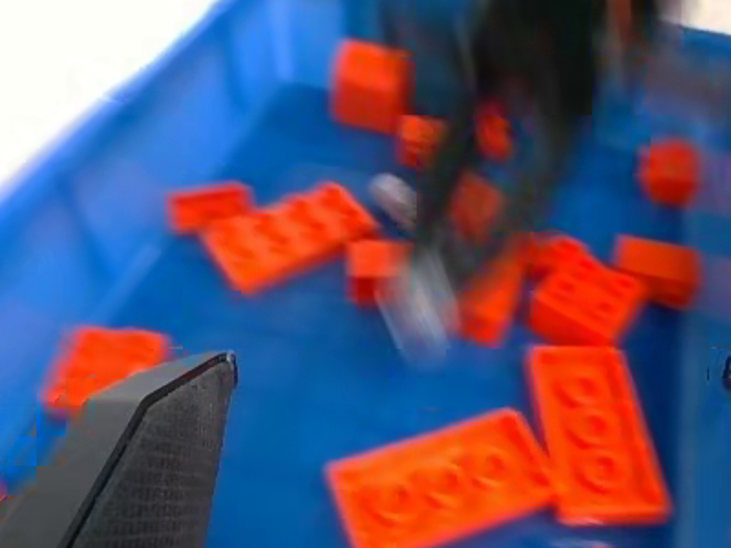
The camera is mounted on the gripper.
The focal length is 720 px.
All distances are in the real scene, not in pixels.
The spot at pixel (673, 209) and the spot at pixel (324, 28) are 177 millimeters apart.
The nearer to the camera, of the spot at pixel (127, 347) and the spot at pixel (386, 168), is the spot at pixel (127, 347).
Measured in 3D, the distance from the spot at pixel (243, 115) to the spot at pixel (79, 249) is 117 millimeters.
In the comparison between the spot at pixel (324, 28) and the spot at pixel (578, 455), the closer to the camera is the spot at pixel (578, 455).
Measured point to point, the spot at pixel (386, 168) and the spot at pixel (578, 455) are 155 millimeters apart.
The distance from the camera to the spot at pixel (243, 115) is 328 millimeters.
